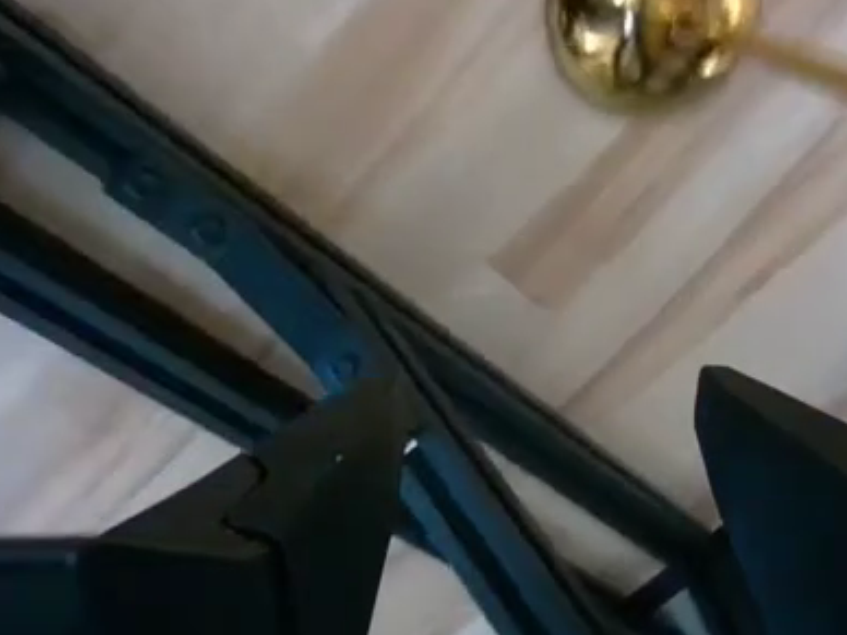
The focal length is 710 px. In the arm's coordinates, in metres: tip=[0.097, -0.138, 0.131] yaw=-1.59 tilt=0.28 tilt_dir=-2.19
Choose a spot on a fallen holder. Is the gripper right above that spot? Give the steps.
Fallen holder: at (813, 55)
Going straight down, the gripper lands at: (449, 179)
Offset right in the image ≈ 0.101 m
Offset up in the image ≈ 0.028 m
Image right, in the arm's axes = (cos(yaw), sin(yaw)) = (cos(-1.59), sin(-1.59)) = (-0.019, -1.000)
Image up, in the arm's axes = (-sin(yaw), cos(yaw)) = (1.000, -0.019)
Move = offset right · image right + offset up · image up = 0.101 · (-0.019, -1.000) + 0.028 · (1.000, -0.019) = (0.026, -0.102) m
Target = tip + move = (0.097, -0.138) + (0.026, -0.102) = (0.123, -0.240) m
Length of the move = √(0.026² + (-0.102)²) = 0.105 m
Lined up (within 0.02 m)? 0.105 ≥ 0.02, so no
